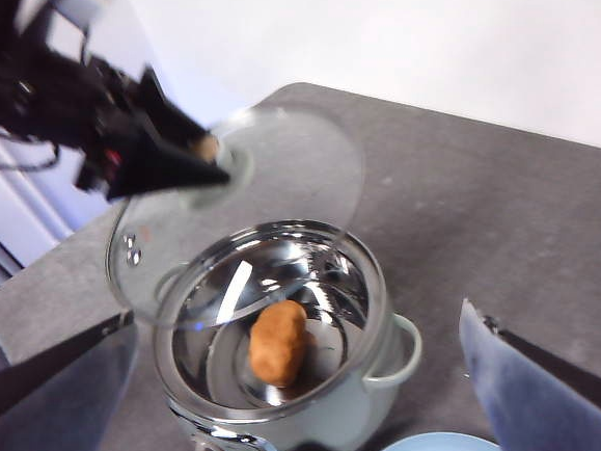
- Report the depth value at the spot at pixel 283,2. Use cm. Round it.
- Around 98 cm.
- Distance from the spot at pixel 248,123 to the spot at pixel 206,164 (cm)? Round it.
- Around 13 cm.
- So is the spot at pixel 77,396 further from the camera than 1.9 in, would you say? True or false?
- True.
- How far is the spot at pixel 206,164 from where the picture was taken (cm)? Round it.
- Around 37 cm.
